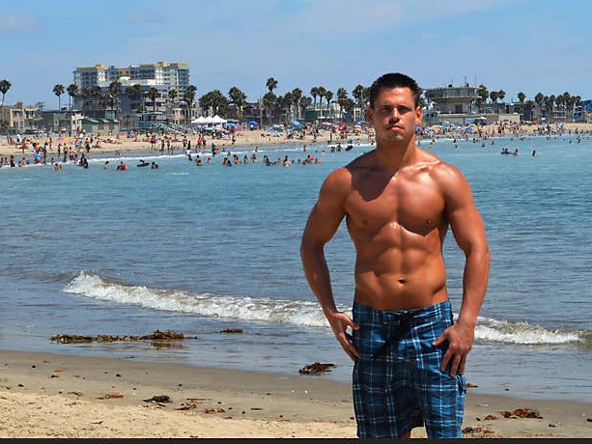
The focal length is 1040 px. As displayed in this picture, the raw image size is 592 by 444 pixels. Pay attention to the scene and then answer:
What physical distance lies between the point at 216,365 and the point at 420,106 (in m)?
7.39

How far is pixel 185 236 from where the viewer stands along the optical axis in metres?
28.5

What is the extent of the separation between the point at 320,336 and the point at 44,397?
5.03m

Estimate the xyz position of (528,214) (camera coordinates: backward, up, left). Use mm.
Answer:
(-35561, 251, -7867)

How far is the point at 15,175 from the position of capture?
7384 cm

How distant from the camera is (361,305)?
14.5 ft

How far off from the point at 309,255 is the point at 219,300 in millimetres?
11882

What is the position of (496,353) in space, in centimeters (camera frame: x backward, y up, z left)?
(-1200, -150, -228)

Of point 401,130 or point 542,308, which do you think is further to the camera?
point 542,308

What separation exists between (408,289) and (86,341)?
9.21 m

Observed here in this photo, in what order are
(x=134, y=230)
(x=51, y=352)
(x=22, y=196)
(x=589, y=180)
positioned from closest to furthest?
(x=51, y=352) < (x=134, y=230) < (x=22, y=196) < (x=589, y=180)

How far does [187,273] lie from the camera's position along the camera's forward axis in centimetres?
2003

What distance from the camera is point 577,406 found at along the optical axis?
30.6ft

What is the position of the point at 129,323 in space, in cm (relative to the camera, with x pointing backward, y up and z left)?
(-1442, -142, 231)

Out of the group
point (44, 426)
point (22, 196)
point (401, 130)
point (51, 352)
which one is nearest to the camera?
point (401, 130)

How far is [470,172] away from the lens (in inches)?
3068

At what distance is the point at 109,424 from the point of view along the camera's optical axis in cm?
768

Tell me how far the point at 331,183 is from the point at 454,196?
501 mm

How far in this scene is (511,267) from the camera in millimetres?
20293

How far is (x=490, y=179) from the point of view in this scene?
218 feet

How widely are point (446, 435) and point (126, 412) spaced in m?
4.55

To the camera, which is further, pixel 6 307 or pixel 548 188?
pixel 548 188

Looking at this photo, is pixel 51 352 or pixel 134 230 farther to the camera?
pixel 134 230
